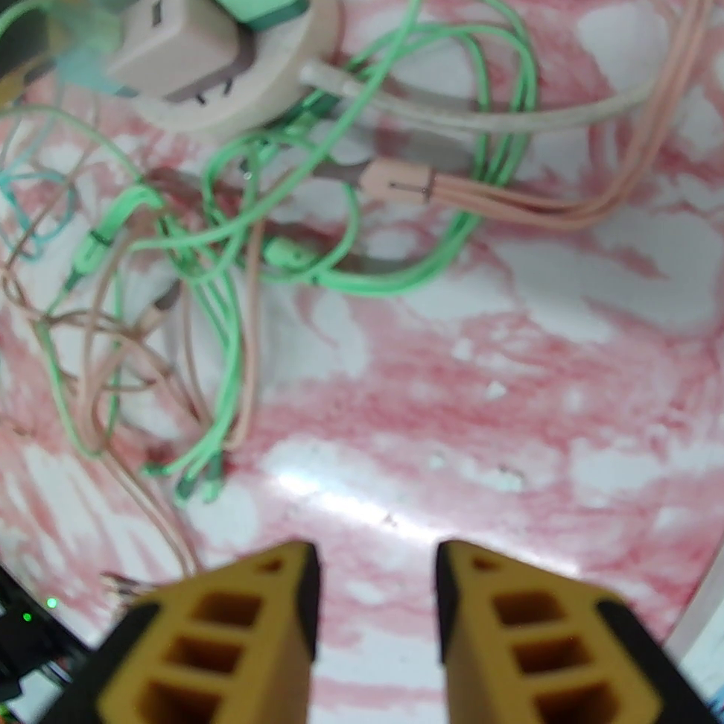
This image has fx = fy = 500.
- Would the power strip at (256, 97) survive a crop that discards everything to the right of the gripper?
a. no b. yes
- b. yes
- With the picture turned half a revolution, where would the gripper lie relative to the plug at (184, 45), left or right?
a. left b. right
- a. left
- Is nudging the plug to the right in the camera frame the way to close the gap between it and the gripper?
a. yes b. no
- a. yes
